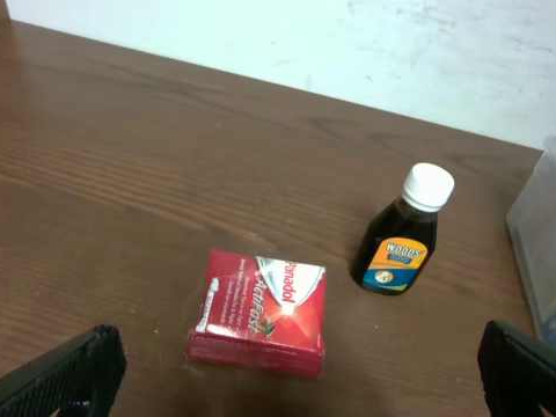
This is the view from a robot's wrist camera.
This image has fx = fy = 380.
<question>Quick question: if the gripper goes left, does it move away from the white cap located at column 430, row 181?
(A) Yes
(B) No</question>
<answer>(A) Yes</answer>
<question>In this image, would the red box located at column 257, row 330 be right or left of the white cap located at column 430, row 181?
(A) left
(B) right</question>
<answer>(A) left</answer>
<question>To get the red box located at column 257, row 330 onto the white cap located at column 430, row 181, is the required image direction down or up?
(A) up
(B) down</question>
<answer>(A) up</answer>
